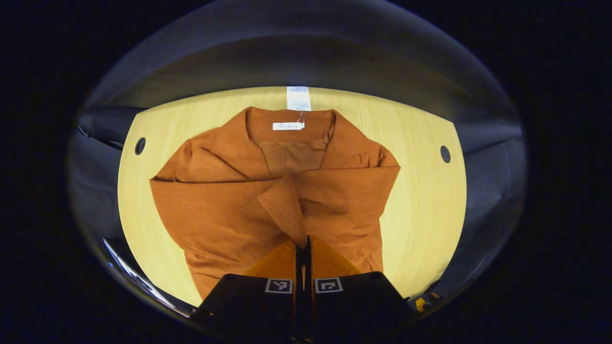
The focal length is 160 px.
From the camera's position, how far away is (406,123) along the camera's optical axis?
0.301m

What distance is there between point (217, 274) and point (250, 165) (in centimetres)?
22.9

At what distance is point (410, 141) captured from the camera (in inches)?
11.79

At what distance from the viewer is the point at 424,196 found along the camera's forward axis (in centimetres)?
28.3

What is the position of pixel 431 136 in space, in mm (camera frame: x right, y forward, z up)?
(359, 307, 124)

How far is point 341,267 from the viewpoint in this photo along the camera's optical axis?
0.088 meters

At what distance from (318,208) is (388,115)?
0.955 ft

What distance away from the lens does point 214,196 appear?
0.207 m

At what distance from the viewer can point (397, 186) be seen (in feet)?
0.908

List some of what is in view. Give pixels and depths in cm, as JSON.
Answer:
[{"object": "orange ribbed garment", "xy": [224, 210], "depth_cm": 20.1}, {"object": "wooden table", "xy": [420, 214], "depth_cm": 27.3}, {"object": "white paper tag", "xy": [298, 97], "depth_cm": 27.8}]

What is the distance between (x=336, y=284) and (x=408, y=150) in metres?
0.352

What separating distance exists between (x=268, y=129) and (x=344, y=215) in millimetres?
207

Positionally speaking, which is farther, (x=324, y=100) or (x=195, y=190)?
(x=324, y=100)

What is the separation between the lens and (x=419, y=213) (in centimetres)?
27.3

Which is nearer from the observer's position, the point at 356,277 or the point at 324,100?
the point at 356,277

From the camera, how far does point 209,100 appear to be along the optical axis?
27.0 centimetres

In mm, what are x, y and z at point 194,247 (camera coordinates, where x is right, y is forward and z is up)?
(-185, 179, -137)
